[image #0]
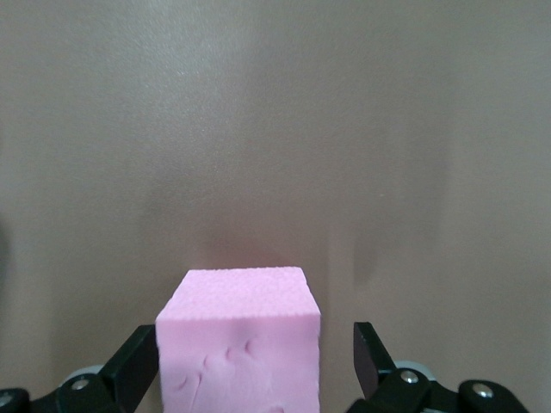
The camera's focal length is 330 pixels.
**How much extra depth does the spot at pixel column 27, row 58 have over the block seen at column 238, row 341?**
0.042 meters

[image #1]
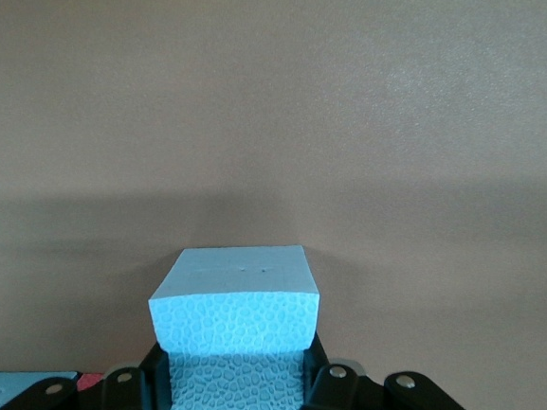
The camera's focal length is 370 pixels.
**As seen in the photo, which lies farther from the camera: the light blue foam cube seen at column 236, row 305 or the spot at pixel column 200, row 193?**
the spot at pixel column 200, row 193

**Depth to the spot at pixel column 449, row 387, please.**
0.194 meters

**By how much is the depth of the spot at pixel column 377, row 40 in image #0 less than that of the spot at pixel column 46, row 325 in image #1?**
0.027 meters

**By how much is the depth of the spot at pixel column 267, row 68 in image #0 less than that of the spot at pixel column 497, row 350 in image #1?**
0.026 meters

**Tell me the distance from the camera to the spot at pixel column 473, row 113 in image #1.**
0.174 meters

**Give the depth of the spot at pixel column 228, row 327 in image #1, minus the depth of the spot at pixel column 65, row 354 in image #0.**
-0.048 meters

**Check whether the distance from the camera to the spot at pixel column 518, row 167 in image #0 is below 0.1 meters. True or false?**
false

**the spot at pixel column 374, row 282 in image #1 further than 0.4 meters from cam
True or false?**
false

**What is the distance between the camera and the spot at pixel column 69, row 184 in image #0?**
0.167 meters

